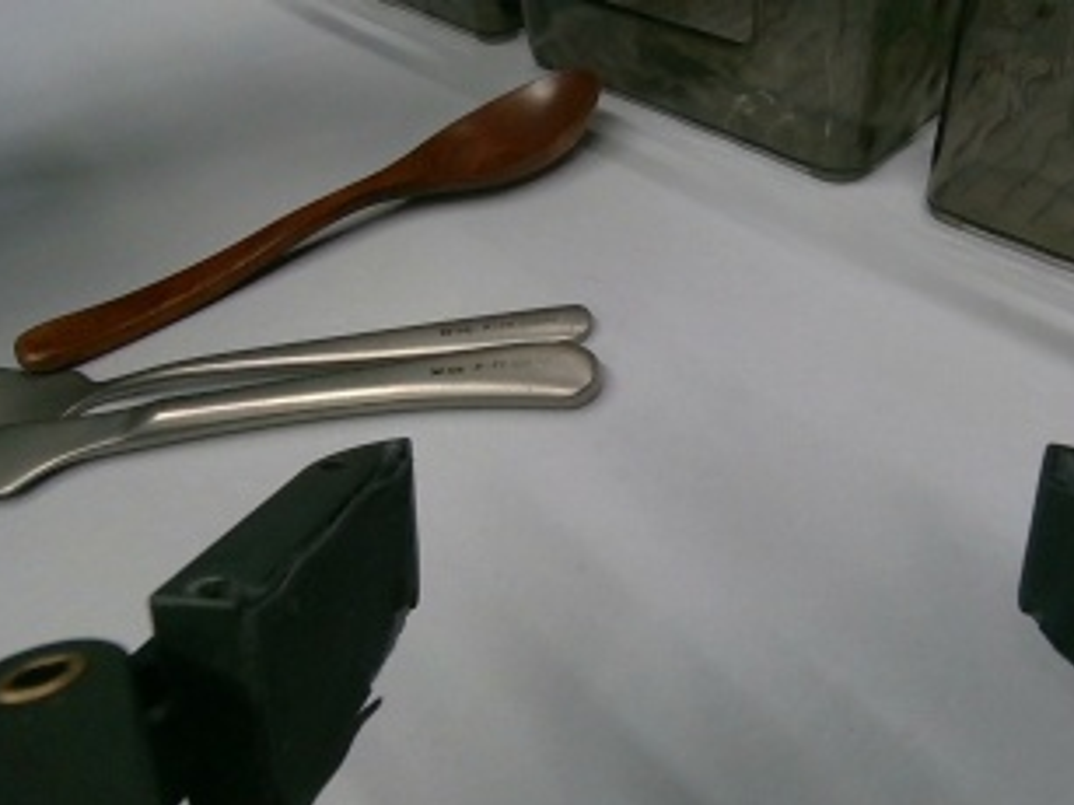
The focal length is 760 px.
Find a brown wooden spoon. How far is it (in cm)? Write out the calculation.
Pixel: (516, 134)
Edge pixels: (42, 370), (597, 95)
Apparent size = √((597 − 42)² + (370 − 95)²) = 619 px
Actual size ≈ 17.4 cm
Distance = focal length × actual size ÷ apparent size = 760 × 17.4 ÷ 619 = 21.4 cm
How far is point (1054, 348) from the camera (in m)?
0.172
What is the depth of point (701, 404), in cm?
17.3
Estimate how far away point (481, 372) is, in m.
0.182
